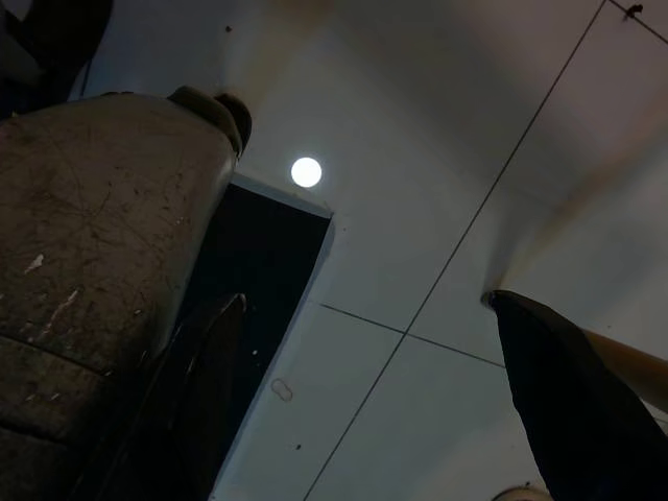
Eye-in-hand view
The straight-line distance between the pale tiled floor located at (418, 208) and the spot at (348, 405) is 0.34 m.
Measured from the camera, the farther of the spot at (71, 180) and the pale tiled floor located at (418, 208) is the pale tiled floor located at (418, 208).
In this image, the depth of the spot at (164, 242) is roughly 0.10 m.
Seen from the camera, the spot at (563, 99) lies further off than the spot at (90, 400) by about 0.48 m.
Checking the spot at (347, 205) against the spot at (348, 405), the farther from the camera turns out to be the spot at (348, 405).
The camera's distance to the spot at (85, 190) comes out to 0.10 m.
